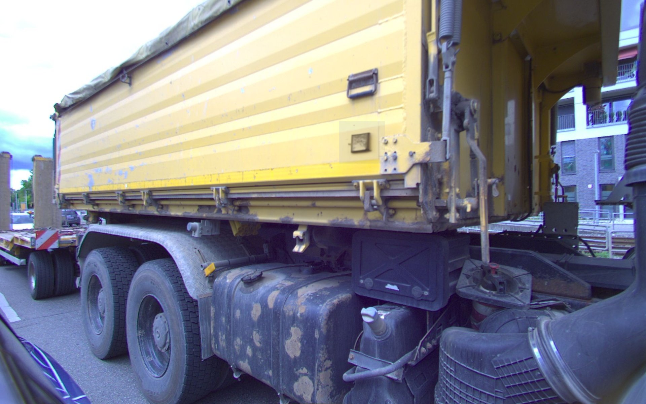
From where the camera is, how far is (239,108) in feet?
5.26

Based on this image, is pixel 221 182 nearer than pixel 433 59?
No

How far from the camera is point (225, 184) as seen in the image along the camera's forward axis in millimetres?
1635

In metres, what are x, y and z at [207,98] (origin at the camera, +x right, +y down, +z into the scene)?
(-0.53, -0.48, 1.60)

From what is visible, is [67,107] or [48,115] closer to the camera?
[67,107]

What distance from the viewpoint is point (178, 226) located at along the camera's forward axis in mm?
2776

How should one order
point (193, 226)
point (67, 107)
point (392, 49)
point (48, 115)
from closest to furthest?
point (392, 49) < point (193, 226) < point (67, 107) < point (48, 115)

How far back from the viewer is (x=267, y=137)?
6.12 ft

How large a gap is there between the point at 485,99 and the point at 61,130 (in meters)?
4.56

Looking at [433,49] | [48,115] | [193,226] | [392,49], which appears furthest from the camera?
[48,115]

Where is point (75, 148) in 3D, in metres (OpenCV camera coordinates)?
(-2.53, -0.52, 3.50)

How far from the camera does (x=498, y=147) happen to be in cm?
120

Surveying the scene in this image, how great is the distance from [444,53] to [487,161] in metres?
0.40

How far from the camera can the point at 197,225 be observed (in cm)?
279

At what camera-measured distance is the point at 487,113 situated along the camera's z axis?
3.94 ft

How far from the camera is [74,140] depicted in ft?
11.8

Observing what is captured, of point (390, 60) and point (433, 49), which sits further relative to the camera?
point (390, 60)

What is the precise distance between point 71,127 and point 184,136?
2719 mm

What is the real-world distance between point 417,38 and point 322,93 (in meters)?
0.46

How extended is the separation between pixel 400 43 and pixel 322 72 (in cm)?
36

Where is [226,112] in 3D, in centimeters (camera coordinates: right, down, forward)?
(-45, -42, 164)

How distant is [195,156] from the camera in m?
1.71

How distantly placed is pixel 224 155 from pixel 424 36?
1269mm
